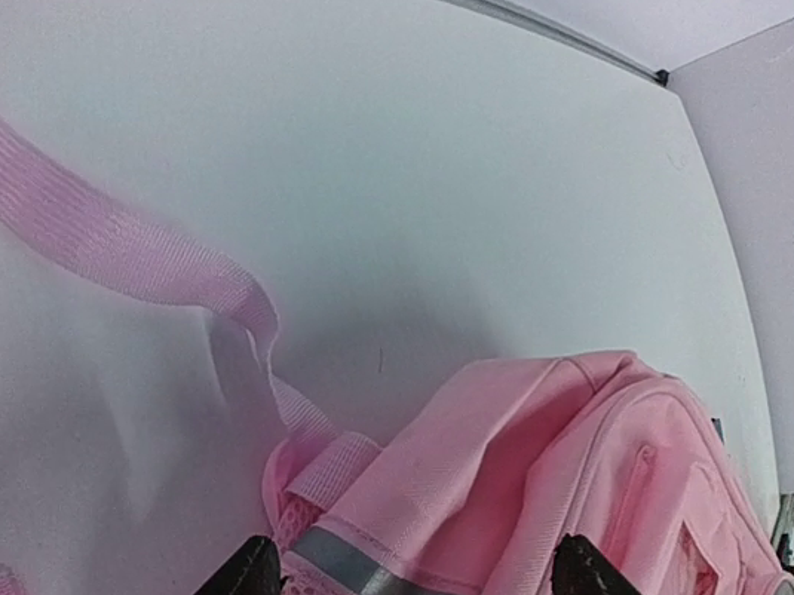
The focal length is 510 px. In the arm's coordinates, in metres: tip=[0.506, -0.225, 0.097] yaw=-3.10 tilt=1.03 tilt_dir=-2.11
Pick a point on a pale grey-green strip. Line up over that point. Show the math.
Pale grey-green strip: pixel (322, 548)
Going straight down, the gripper lands at: (327, 539)
Error right in the picture ≈ 0.000 m
Error up in the picture ≈ -0.003 m
Picture right, in the arm's axes = (cos(yaw), sin(yaw)) = (cos(-3.10), sin(-3.10)) = (-0.999, -0.042)
Picture up, in the arm's axes = (-sin(yaw), cos(yaw)) = (0.042, -0.999)
Move = error right * picture right + error up * picture up = 0.000 * (-0.999, -0.042) + (-0.003) * (0.042, -0.999) = (0.000, 0.003) m
Target = tip + move = (0.506, -0.225) + (0.000, 0.003) = (0.506, -0.222) m
Distance to move = sqrt(0.000^2 + 0.003^2) = 0.003 m
Lined up before the move (within 0.02 m)? 0.003 < 0.02, so yes
